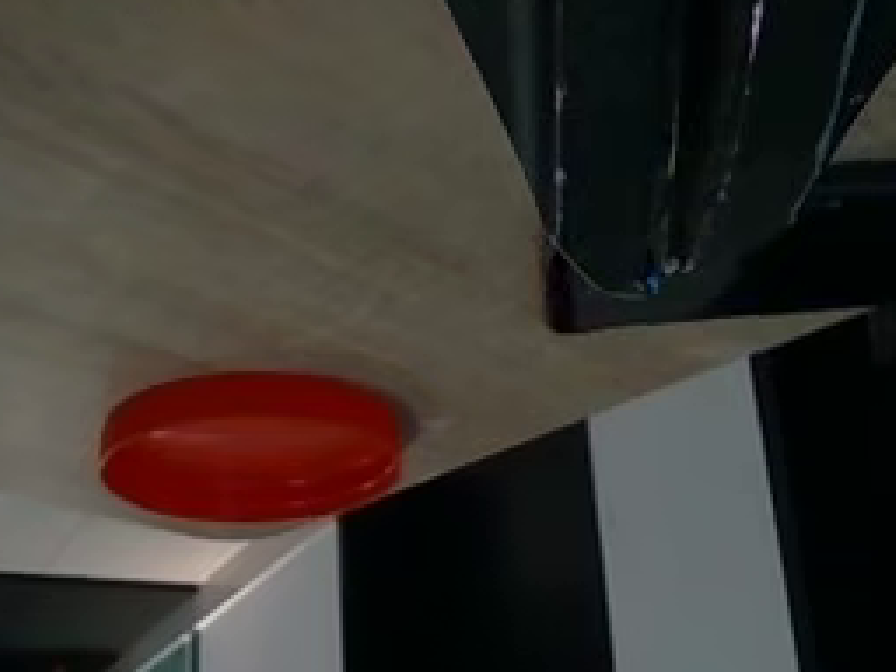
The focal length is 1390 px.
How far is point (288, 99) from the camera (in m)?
0.329
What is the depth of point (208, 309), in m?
0.443
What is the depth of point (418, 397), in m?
0.534
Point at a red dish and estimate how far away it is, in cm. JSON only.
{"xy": [250, 442], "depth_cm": 55.1}
